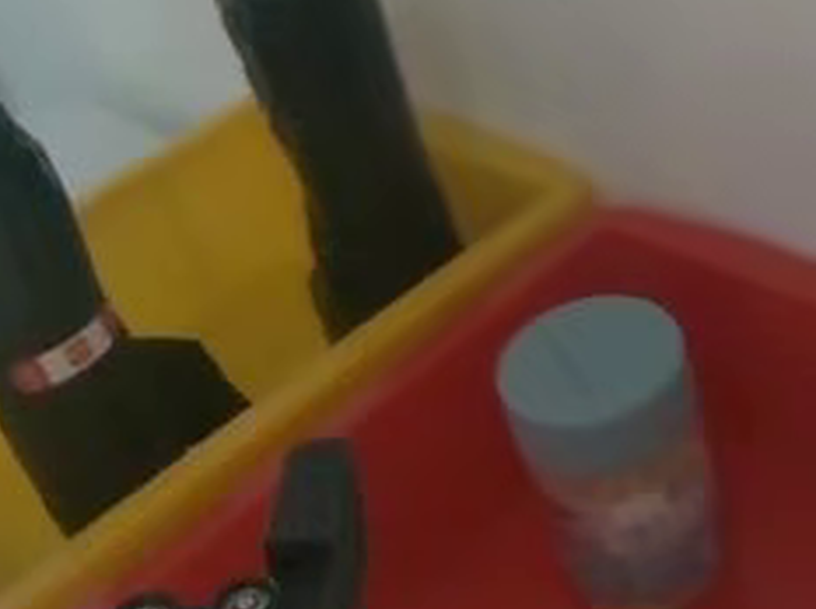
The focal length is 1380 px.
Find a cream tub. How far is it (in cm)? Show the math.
Pixel: (653, 498)
Opposite edges: (534, 481), (706, 431)
Span in pixels = sqrt((706 - 534)**2 + (481 - 431)**2) = 179 px
Real span ~ 4.6 cm
Distance from the camera = focal length * real span / span in pixels = 1380 * 4.6 / 179 = 35.5 cm
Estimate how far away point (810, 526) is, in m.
0.392
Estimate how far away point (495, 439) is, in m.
0.416
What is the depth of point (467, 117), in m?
0.497
